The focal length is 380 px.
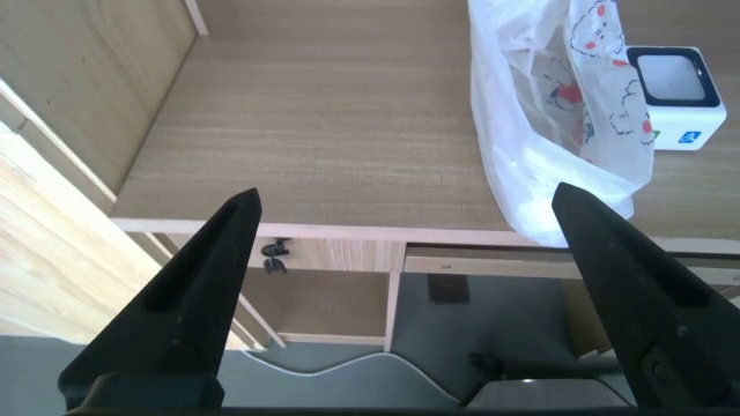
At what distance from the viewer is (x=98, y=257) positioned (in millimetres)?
501

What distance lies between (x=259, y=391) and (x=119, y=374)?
1.00 m

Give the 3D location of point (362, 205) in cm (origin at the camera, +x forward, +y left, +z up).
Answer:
(40.0, 0.7, 1.1)

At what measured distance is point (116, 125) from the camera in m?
0.41

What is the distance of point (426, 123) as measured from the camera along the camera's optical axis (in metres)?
0.47

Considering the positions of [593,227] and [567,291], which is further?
[567,291]

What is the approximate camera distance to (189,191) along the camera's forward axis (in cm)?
41.0

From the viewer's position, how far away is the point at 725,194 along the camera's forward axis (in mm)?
419

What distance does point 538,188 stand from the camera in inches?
12.72

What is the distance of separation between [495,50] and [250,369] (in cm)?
92.9

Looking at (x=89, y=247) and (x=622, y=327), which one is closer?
(x=622, y=327)

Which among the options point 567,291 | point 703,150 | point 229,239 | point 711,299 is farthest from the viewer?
point 567,291

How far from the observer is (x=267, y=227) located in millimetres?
393

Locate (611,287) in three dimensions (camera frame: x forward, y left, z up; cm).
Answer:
(9.8, -6.3, -1.9)

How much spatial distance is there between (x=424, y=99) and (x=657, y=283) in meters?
0.44

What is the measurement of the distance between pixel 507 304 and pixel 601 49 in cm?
78.8

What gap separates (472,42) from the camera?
1.336 feet

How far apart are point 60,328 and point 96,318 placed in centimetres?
19.7

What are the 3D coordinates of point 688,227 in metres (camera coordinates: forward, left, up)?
(0.394, -0.338, -0.011)

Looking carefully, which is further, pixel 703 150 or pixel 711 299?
pixel 703 150

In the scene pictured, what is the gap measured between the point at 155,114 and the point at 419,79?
346 mm

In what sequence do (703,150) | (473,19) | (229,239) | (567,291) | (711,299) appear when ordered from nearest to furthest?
(711,299)
(229,239)
(473,19)
(703,150)
(567,291)

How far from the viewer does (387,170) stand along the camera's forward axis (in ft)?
1.40
